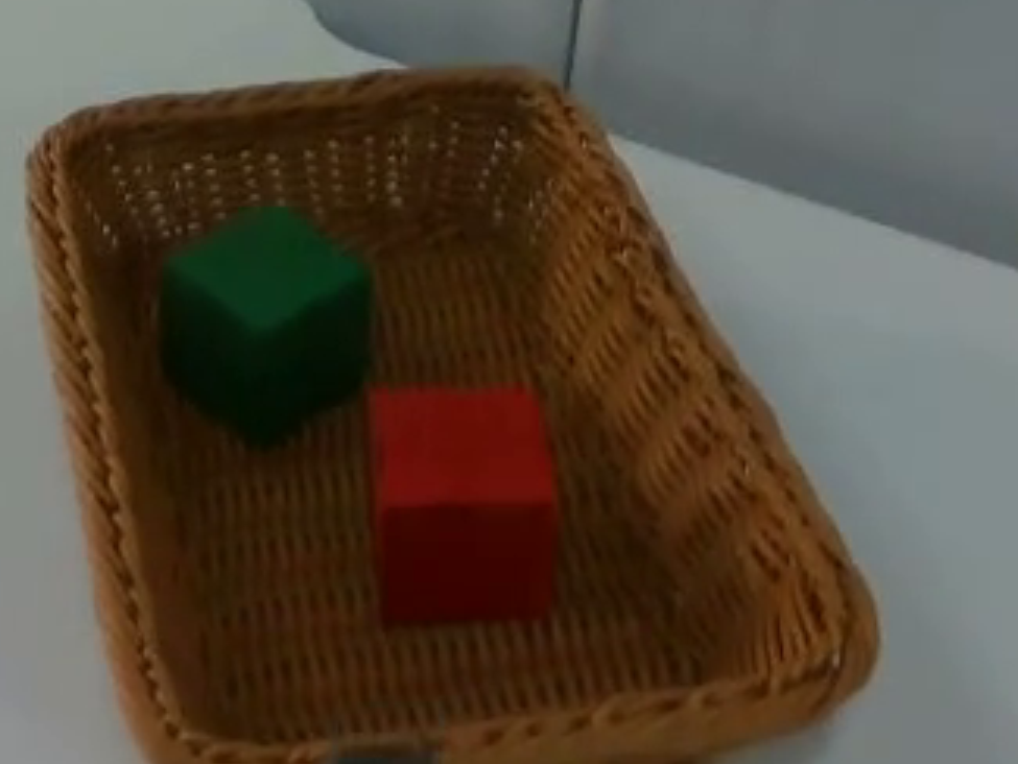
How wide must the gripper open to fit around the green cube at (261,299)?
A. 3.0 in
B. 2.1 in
A.
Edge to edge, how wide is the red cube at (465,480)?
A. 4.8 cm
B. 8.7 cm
A.
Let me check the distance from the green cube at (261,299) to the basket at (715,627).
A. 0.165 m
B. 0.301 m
A.
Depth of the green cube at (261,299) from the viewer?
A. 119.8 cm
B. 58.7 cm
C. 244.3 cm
B.
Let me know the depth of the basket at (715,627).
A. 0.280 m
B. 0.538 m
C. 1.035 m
B.
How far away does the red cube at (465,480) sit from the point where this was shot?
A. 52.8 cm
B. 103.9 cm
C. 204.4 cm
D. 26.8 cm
A.
